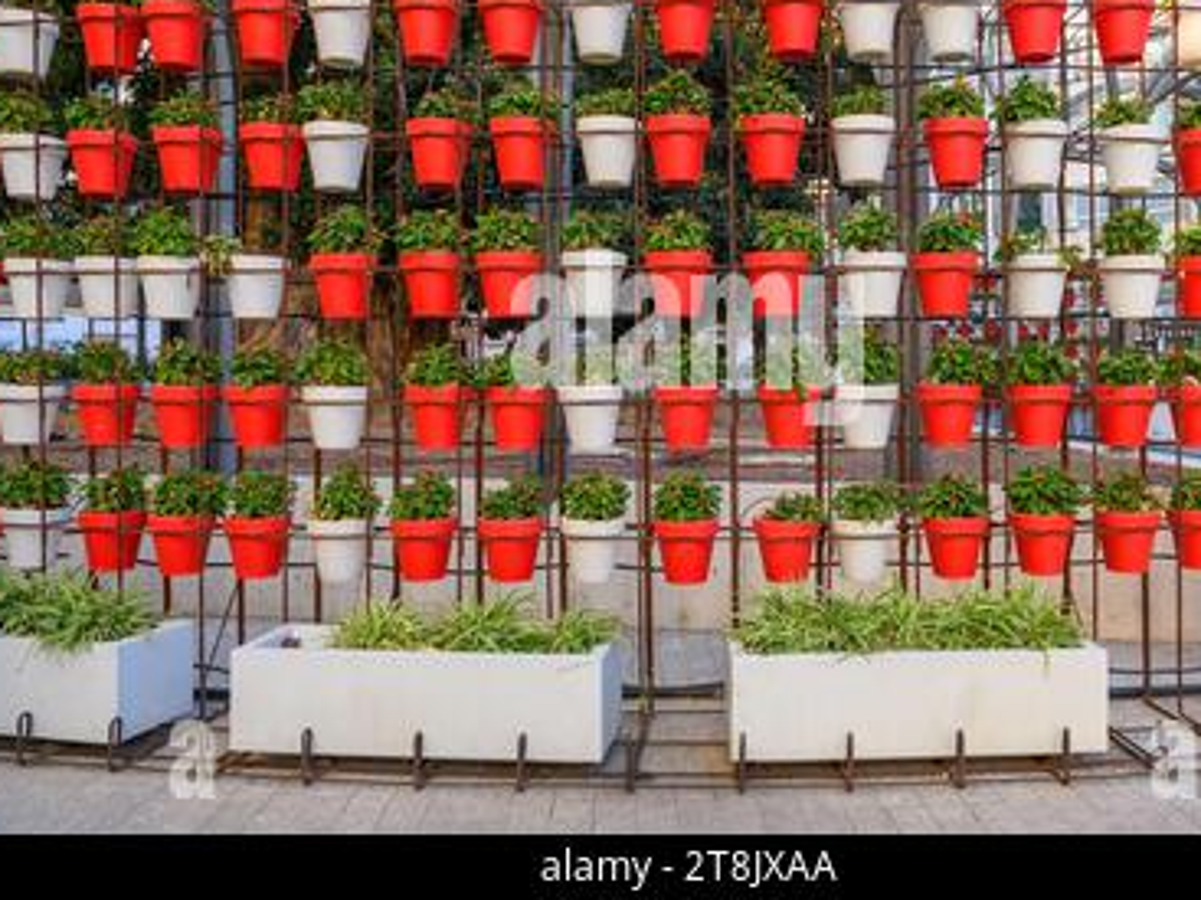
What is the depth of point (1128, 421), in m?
5.340
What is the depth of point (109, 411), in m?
5.543
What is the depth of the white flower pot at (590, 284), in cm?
527.7
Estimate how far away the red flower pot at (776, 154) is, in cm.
531.6
